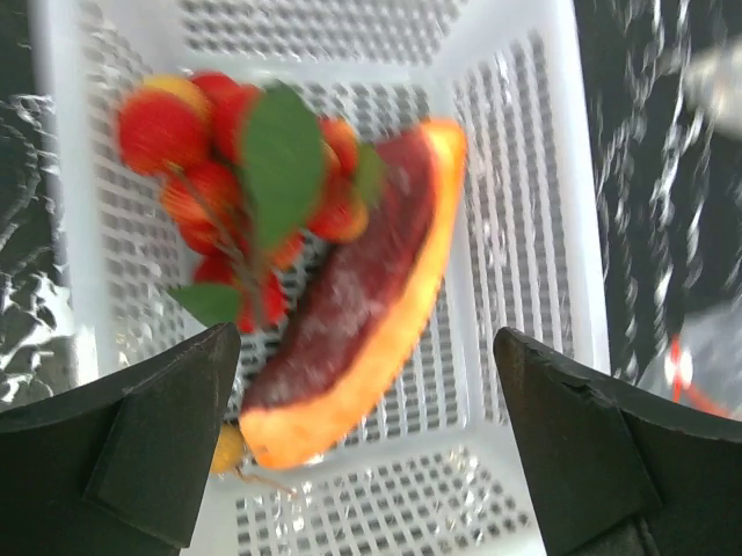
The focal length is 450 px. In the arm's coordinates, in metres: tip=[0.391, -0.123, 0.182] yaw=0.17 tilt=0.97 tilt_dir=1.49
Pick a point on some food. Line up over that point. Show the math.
Food: pixel (354, 330)
Going straight down, the gripper lands at: (288, 324)
Gap right in the image ≈ 0.040 m
Gap up in the image ≈ -0.004 m
Image right, in the arm's axes = (cos(yaw), sin(yaw)) = (cos(0.17), sin(0.17)) = (0.986, 0.169)
Image up, in the arm's axes = (-sin(yaw), cos(yaw)) = (-0.169, 0.986)
Move = gap right × image right + gap up × image up = 0.040 × (0.986, 0.169) + (-0.004) × (-0.169, 0.986) = (0.040, 0.003) m
Goal = tip + move = (0.391, -0.123) + (0.040, 0.003) = (0.431, -0.120) m
Length of the move = √(0.040² + 0.003²) = 0.040 m
Lined up before the move (within 0.02 m)? 0.040 ≥ 0.02, so no
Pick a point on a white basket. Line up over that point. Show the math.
White basket: pixel (426, 480)
Going straight down, the gripper lands at: (288, 324)
Gap right in the image ≈ 0.091 m
Gap up in the image ≈ -0.104 m
Image right, in the arm's axes = (cos(yaw), sin(yaw)) = (cos(0.17), sin(0.17)) = (0.986, 0.169)
Image up, in the arm's axes = (-sin(yaw), cos(yaw)) = (-0.169, 0.986)
Move = gap right × image right + gap up × image up = 0.091 × (0.986, 0.169) + (-0.104) × (-0.169, 0.986) = (0.107, -0.087) m
Goal = tip + move = (0.391, -0.123) + (0.107, -0.087) = (0.498, -0.210) m
Length of the move = √(0.107² + (-0.087)²) = 0.138 m
Lined up before the move (within 0.02 m)? 0.138 ≥ 0.02, so no
